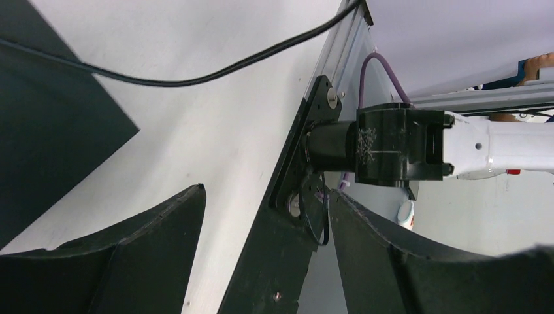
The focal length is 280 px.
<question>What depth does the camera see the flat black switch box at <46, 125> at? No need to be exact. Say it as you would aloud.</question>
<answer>fourteen centimetres</answer>
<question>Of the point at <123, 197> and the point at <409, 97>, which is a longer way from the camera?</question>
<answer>the point at <409, 97></answer>
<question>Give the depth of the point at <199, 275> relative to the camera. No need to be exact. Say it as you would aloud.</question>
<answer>twenty-four centimetres</answer>
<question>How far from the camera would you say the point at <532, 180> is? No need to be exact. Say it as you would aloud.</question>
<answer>one hundred ninety centimetres</answer>
